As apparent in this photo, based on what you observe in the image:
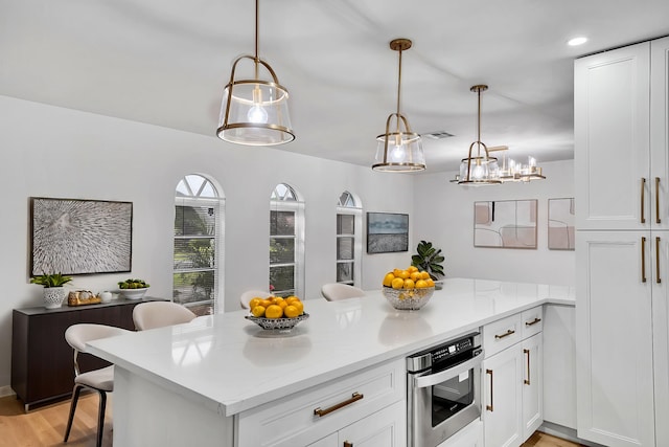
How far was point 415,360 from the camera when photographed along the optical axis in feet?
5.94

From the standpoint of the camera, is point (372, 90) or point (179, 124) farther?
point (179, 124)

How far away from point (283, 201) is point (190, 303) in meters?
1.87

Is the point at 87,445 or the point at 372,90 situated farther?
the point at 372,90

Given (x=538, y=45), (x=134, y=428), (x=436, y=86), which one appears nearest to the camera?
(x=134, y=428)

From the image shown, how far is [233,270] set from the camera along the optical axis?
5.32 m

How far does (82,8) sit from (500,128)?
12.9 ft

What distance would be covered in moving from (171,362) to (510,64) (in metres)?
2.76

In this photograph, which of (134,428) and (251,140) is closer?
(134,428)

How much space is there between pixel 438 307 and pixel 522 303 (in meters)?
0.60

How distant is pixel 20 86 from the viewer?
3.36m

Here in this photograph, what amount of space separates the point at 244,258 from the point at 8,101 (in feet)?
9.16

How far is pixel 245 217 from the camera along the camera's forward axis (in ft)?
17.9

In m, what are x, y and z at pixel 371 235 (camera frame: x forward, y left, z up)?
(7.41, -0.63, -0.19)

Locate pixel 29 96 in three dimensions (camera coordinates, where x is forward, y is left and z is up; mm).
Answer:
(3617, 2517, 1045)

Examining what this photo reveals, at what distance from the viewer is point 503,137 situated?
5.15 meters

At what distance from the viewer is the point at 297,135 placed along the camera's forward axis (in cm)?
506

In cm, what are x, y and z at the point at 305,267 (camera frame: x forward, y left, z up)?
(628, 41, -63)

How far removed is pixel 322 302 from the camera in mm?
2953

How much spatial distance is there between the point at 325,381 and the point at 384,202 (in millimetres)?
6503

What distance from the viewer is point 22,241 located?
3.70 meters

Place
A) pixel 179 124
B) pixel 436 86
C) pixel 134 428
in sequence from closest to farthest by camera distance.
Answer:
pixel 134 428, pixel 436 86, pixel 179 124

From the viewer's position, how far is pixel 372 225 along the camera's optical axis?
745 cm
